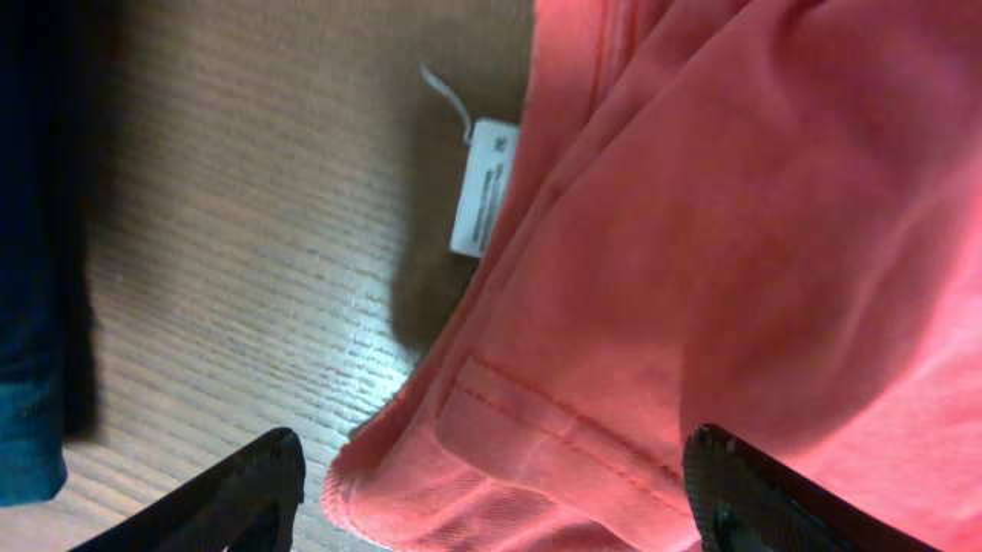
Along the tool axis, the white tag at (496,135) sits beyond the tool tip by 49 mm.
The sideways and vertical offset from the gripper's axis to the white tag is 1 mm right and 51 mm up.
